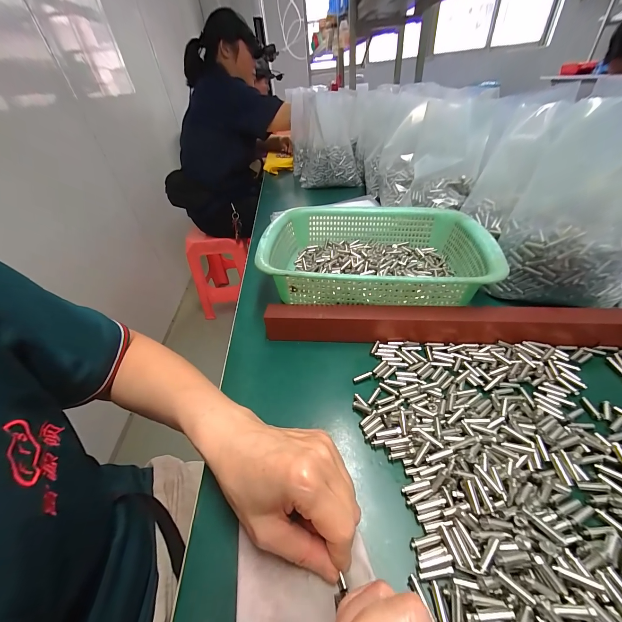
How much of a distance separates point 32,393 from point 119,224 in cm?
148.1

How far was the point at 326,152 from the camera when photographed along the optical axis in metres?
0.741

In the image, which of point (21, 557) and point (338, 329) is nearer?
point (21, 557)

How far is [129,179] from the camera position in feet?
4.433

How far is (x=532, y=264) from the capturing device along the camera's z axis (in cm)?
31.9

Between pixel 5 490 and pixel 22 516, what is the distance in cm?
1.9

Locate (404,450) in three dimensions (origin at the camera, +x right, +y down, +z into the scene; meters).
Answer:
(0.076, 0.114, 0.222)

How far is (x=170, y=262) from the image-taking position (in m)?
1.440

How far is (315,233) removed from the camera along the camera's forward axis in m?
0.490

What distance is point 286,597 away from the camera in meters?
0.162

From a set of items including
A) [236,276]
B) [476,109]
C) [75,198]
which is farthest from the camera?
[236,276]

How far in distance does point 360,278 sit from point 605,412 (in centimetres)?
24.5

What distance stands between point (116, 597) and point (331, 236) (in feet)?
1.668

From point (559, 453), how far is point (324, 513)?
19.7 cm

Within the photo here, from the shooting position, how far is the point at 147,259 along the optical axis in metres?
1.442

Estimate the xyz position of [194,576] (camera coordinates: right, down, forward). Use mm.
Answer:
(-76, 173, 178)

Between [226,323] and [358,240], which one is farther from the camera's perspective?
[226,323]

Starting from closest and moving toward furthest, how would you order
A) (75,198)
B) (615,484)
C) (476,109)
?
(615,484), (476,109), (75,198)

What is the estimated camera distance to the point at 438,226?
0.448m

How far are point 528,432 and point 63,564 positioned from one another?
0.363m

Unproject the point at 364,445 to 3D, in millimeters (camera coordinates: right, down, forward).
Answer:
(46, 116, 235)

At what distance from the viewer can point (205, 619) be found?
16.3 cm

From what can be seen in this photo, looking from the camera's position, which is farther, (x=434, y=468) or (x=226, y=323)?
(x=226, y=323)
